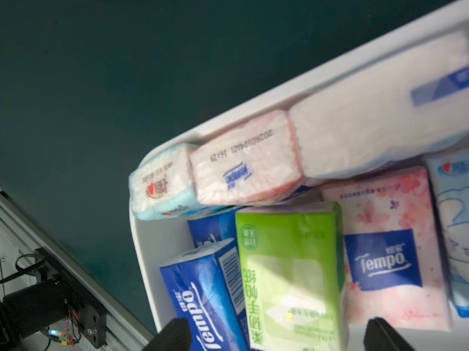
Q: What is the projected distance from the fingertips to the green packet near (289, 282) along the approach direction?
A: approximately 0.027 m
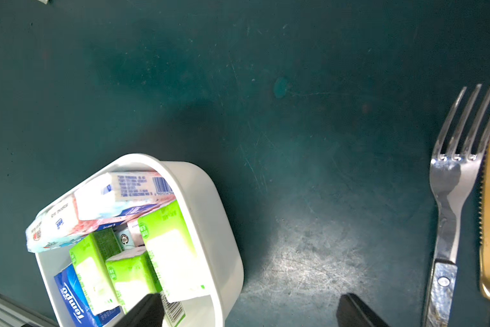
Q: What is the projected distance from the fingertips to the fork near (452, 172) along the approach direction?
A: approximately 0.072 m
